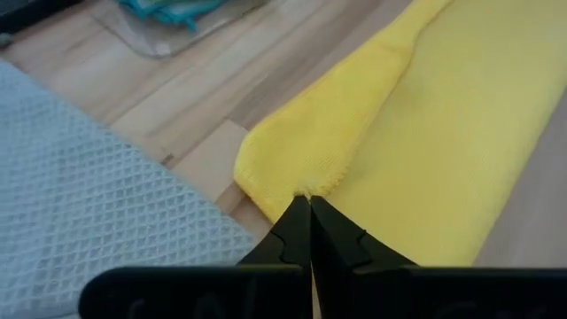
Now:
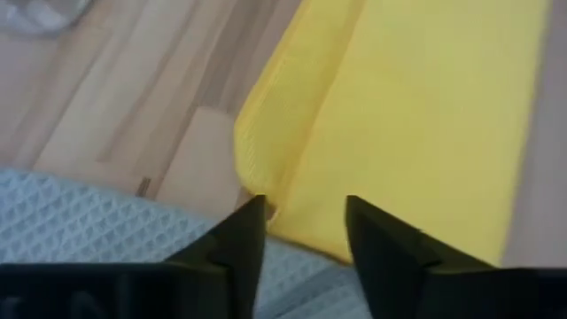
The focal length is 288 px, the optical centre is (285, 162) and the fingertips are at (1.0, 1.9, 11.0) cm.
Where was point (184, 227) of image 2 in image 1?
[178, 191]
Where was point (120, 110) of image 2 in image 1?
[175, 109]
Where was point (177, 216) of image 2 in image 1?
[177, 182]
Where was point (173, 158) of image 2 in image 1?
[195, 147]
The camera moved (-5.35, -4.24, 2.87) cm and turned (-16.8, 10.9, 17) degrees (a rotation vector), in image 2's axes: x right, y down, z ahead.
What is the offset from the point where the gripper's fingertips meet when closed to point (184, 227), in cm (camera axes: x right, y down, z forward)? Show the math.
Match in image 1: (178, 191)
Lens distortion: small
With the camera's turn undone = (178, 191) rotated by (16.8, -10.9, -17) degrees = (113, 147)
Disparity in y = 147 − 227 = -80 px
Pixels from centre = 147 − 162 = -15 px
Depth = (focal length × move down − pixels from centre × move ahead) / disparity = (288 × (-4.24) − (-15) × 2.87) / (-80) = (-1221.12 − (-43.05)) / (-80) = -1178.07 / (-80) = 14.7 cm
Right of the camera = (x − centre x) × depth / focal length = (184 − 285) × 14.7 / 288 = -5.2 cm
Down from the camera = (y − centre y) × depth / focal length = (227 − 162) × 14.7 / 288 = 3.3 cm
From the fingertips = (right, down, depth) − fingertips = (-5.2, 3.3, 14.7) − (1.0, 1.9, 11.0) = (-6.2, 1.4, 3.7) cm
Between the fingers? no
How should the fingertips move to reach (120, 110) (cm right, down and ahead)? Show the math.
Match in image 1: (175, 109)
Lens distortion: small
With the camera's turn undone = (175, 109) rotated by (16.8, -10.9, -17) degrees = (65, 56)
Disparity in x = 65 − 120 = -55 px
Pixels from centre = 65 − 285 = -220 px
Depth = (focal length × move right − pixels from centre × move ahead) / disparity = (288 × (-5.35) − (-220) × 2.87) / (-55) = (-1540.8 − (-631.4)) / (-55) = -909.4 / (-55) = 16.5 cm
Right of the camera = (x − centre x) × depth / focal length = (120 − 285) × 16.5 / 288 = -9.5 cm
Down from the camera = (y − centre y) × depth / focal length = (110 − 162) × 16.5 / 288 = -3.0 cm
From the fingertips = (right, down, depth) − fingertips = (-9.5, -3.0, 16.5) − (1.0, 1.9, 11.0) = (-10.5, -4.9, 5.5) cm
Between the fingers? no
